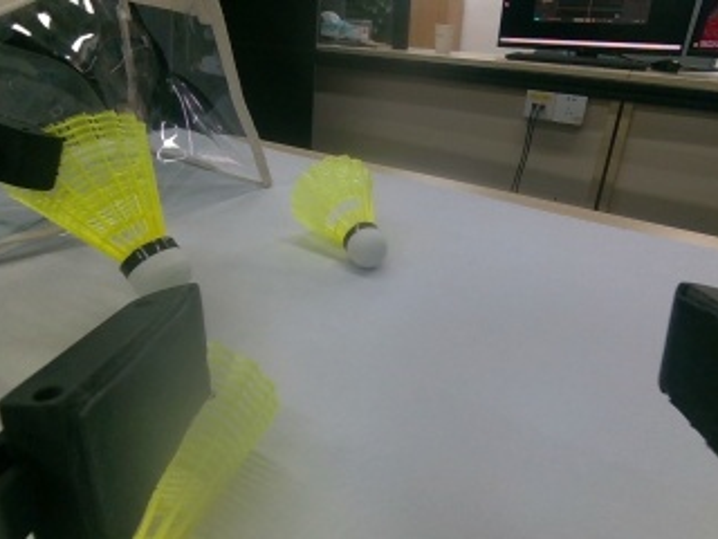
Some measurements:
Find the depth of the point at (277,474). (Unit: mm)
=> 178 mm
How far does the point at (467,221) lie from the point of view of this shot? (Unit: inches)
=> 16 in
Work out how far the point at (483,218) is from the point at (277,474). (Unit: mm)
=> 301 mm
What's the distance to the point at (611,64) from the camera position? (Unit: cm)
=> 137 cm
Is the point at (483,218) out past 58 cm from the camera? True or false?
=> False
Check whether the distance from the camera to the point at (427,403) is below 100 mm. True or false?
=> False
